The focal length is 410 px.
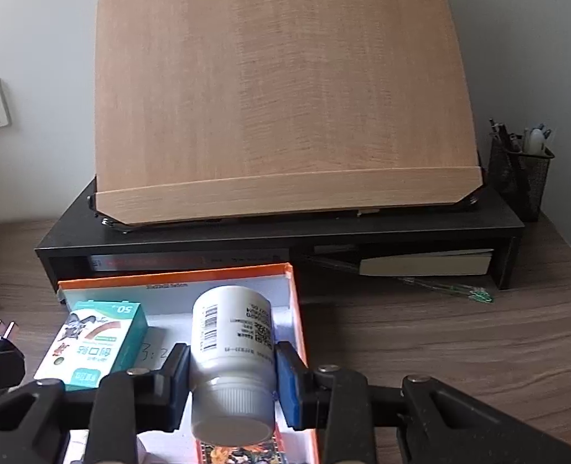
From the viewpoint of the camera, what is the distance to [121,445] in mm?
59

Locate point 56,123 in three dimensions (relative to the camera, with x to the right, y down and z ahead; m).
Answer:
(-0.327, -0.164, 0.519)

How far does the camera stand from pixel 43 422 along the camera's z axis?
0.063m

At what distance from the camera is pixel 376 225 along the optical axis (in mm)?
366

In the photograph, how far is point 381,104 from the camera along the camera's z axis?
0.385 metres

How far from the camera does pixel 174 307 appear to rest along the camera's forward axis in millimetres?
377

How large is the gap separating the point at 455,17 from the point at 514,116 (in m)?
0.163

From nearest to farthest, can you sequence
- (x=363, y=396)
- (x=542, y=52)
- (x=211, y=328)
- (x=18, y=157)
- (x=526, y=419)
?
(x=363, y=396), (x=211, y=328), (x=526, y=419), (x=542, y=52), (x=18, y=157)

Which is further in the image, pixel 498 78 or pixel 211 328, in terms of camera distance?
pixel 498 78

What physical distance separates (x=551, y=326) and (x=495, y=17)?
38.6 cm

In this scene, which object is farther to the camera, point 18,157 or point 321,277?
point 18,157

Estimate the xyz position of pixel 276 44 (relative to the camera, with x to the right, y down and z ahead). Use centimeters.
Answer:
(-0.4, -18.7, 38.3)

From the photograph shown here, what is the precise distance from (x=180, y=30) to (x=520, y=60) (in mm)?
446

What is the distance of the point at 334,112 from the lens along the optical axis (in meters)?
0.386

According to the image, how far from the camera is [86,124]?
523mm

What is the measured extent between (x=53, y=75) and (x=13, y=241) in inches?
10.36

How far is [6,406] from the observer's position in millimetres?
66

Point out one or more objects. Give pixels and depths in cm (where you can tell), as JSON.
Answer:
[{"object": "box", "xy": [291, 308]}, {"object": "carton", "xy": [94, 341], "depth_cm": 31.3}]
